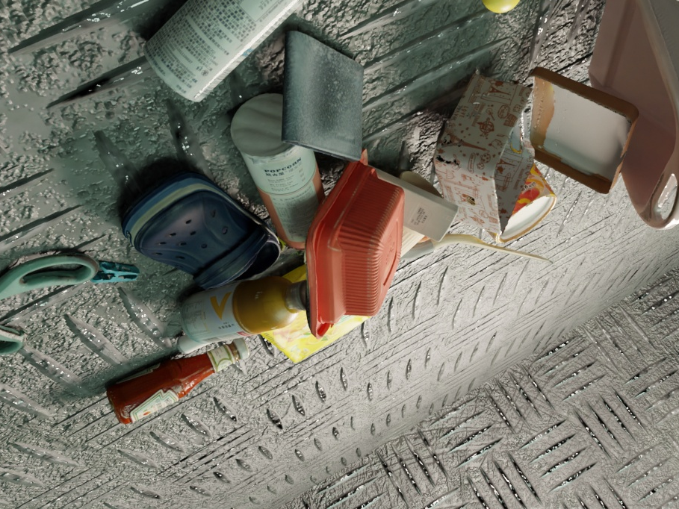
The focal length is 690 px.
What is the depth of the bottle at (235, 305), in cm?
84.2
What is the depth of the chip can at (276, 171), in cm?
72.3
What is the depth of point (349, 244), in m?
0.74
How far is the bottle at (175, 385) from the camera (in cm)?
100.1
